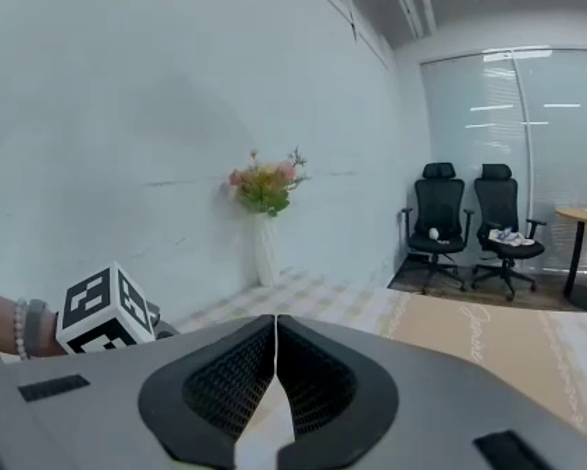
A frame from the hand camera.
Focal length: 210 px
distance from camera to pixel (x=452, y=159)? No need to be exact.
182cm
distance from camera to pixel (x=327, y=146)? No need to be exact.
84cm
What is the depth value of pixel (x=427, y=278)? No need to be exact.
179cm
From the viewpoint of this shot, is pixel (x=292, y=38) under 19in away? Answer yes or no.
no
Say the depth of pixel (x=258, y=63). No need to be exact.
52cm
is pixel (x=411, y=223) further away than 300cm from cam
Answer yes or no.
no
